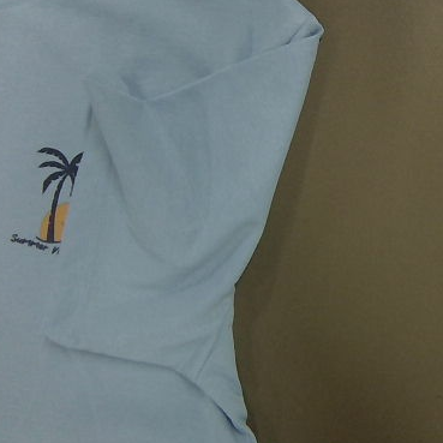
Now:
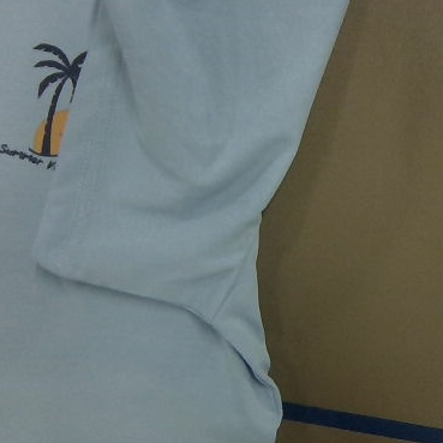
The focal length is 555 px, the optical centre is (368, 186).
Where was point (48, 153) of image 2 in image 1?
[52, 240]
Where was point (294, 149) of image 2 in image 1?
[261, 229]
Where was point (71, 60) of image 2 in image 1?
[69, 160]
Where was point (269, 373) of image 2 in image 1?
[246, 422]
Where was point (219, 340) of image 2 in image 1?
[202, 396]
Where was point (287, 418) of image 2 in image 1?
out of view
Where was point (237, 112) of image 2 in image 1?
[211, 199]
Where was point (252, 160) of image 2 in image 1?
[225, 240]
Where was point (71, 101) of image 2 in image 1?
[70, 195]
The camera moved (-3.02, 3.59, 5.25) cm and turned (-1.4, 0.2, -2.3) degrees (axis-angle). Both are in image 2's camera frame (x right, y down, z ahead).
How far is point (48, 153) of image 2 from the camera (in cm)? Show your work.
Match in image 1: (52, 240)
Lens distortion: small
With the camera's turn undone = (52, 240) rotated by (1.4, -0.2, 2.3) degrees = (48, 214)
Disparity in y = 214 - 153 = 61 px
Pixels from centre = 214 - 186 = 28 px
Depth = (focal length * move down - pixels from centre * move ahead) / disparity = (555 * 3.59 - 28 * 5.25) / 61 = (1992.45 - 147) / 61 = 1845.45 / 61 = 30.3 cm
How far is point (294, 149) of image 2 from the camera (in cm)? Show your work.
Match in image 1: (261, 229)
Lens distortion: small
With the camera's turn undone = (261, 229) rotated by (1.4, -0.2, 2.3) degrees = (258, 211)
Disparity in y = 211 - 149 = 62 px
Pixels from centre = 211 - 186 = 25 px
Depth = (focal length * move down - pixels from centre * move ahead) / disparity = (555 * 3.59 - 25 * 5.25) / 62 = (1992.45 - 131.25) / 62 = 1861.2 / 62 = 30.0 cm
